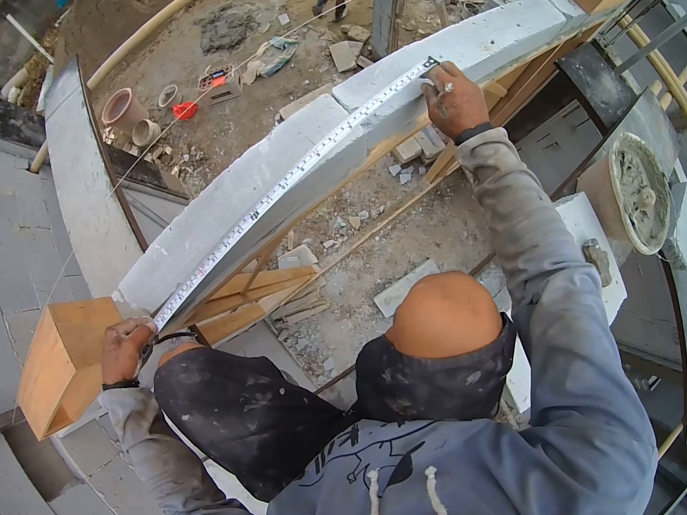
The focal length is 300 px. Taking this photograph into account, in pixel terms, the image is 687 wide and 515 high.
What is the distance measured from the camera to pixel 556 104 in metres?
1.268

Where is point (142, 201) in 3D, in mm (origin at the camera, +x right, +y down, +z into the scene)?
(-1500, -416, 1828)

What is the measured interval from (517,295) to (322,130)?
0.338 m

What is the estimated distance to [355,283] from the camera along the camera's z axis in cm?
262.7

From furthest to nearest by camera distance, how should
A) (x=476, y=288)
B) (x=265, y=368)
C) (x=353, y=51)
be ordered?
(x=353, y=51)
(x=265, y=368)
(x=476, y=288)

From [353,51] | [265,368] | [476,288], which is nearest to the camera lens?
[476,288]

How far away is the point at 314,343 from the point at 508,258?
250.4cm

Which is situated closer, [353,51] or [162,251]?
[162,251]

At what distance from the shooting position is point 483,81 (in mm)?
479

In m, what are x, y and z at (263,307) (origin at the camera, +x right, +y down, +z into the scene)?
(-0.582, 0.360, 2.085)

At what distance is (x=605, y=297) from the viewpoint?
0.484 meters

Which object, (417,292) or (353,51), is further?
(353,51)

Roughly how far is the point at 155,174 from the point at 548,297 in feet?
9.515

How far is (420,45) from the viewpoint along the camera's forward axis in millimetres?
387

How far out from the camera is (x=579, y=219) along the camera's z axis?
50.0 centimetres

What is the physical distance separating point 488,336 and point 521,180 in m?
0.182

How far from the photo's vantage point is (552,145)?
1541 mm

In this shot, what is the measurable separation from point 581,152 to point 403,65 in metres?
1.646

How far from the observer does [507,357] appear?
0.257m

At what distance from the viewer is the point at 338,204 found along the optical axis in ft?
8.836

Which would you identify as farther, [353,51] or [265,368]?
[353,51]

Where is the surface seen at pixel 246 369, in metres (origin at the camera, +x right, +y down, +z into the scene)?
(-0.118, 0.135, 0.332)

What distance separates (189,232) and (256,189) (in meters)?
0.124
